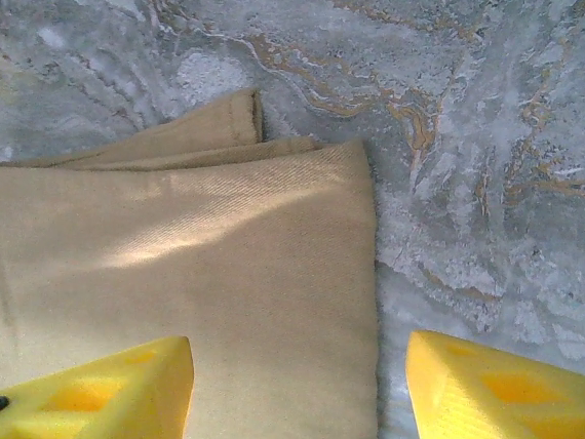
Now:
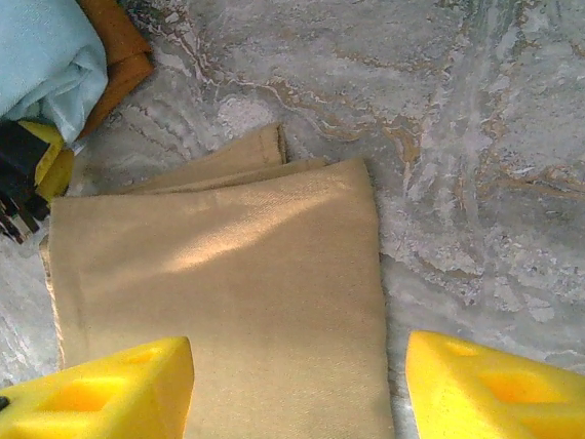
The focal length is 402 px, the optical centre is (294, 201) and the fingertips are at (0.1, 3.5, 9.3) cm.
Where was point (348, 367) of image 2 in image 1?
[330, 394]
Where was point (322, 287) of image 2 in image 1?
[303, 298]
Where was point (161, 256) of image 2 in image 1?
[103, 249]
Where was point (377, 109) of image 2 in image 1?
[382, 78]
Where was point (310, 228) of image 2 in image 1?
[290, 227]
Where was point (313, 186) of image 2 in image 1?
[297, 175]
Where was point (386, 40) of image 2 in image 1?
out of view
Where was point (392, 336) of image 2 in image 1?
[384, 360]
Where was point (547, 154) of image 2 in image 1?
out of view
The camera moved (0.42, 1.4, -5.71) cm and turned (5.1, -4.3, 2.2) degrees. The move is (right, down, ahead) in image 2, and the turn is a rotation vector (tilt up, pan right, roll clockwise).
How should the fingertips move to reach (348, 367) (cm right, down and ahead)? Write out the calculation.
Same point in image 1: (330, 394)
Lens distortion: small
Without the rotation = (330, 394) rotated by (-5.1, 4.3, -2.2) degrees = (372, 440)
Parallax in y = 440 - 367 = 73 px
Pixels from centre = 440 - 201 = 239 px
Depth = (focal length * move down - pixels from centre * move ahead) / parallax = (402 * 1.4 - 239 * (-5.71)) / 73 = (562.8 - (-1364.69)) / 73 = 1927.49 / 73 = 26.4 cm
Right of the camera = (x - centre x) * depth / focal length = (348 - 294) * 26.4 / 402 = 3.5 cm
Down from the camera = (y - centre y) * depth / focal length = (367 - 201) * 26.4 / 402 = 10.9 cm
From the fingertips = (right, down, depth) - fingertips = (3.5, 10.9, 26.4) - (0.1, 3.5, 9.3) = (3.4, 7.4, 17.1) cm
Is that point where the fingertips would close? no
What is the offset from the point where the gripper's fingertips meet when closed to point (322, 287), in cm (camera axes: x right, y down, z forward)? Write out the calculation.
Same point in image 1: (303, 298)
Lens distortion: small
Without the rotation = (303, 298) rotated by (-5.1, 4.3, -2.2) degrees = (338, 336)
Parallax in y = 336 - 287 = 49 px
Pixels from centre = 336 - 201 = 135 px
Depth = (focal length * move down - pixels from centre * move ahead) / parallax = (402 * 1.4 - 135 * (-5.71)) / 49 = (562.8 - (-770.85)) / 49 = 1333.65 / 49 = 27.2 cm
Right of the camera = (x - centre x) * depth / focal length = (322 - 294) * 27.2 / 402 = 1.9 cm
Down from the camera = (y - centre y) * depth / focal length = (287 - 201) * 27.2 / 402 = 5.8 cm
From the fingertips = (right, down, depth) - fingertips = (1.9, 5.8, 27.2) - (0.1, 3.5, 9.3) = (1.8, 2.3, 17.9) cm
Is that point where the fingertips would close? no
